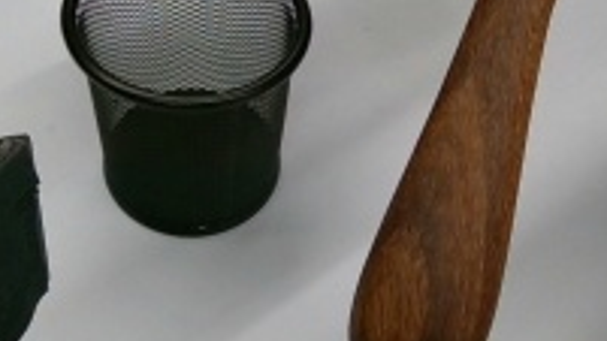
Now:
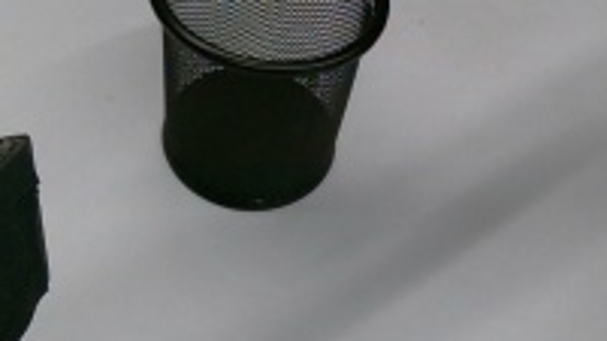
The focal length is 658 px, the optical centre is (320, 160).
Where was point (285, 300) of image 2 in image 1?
[231, 326]
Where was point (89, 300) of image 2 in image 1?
[31, 339]
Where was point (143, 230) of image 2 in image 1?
[86, 264]
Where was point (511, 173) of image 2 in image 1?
hidden
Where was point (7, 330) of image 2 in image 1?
on the gripper
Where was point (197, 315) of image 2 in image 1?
out of view
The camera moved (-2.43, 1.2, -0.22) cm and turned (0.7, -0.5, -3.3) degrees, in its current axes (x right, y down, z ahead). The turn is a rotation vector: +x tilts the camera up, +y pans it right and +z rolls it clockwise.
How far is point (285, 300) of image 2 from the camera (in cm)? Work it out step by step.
In image 1: (231, 326)
Lens distortion: small
With the camera's turn undone = (231, 326) rotated by (-0.7, 0.5, 3.3) degrees = (227, 329)
Disparity in x = 227 - 285 = -58 px
Pixels from centre = 227 - 320 = -93 px
Depth = (focal length * move right - pixels from centre * move ahead) / disparity = (658 * (-2.43) - (-93) * (-0.22)) / (-58) = (-1598.94 - 20.46) / (-58) = -1619.4 / (-58) = 27.9 cm
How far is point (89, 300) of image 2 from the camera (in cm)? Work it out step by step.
In image 1: (31, 339)
Lens distortion: small
With the camera's turn undone = (31, 339) rotated by (-0.7, 0.5, 3.3) degrees = (27, 330)
Disparity in x = 27 - 89 = -62 px
Pixels from centre = 27 - 320 = -293 px
Depth = (focal length * move right - pixels from centre * move ahead) / disparity = (658 * (-2.43) - (-293) * (-0.22)) / (-62) = (-1598.94 - 64.46) / (-62) = -1663.4 / (-62) = 26.8 cm
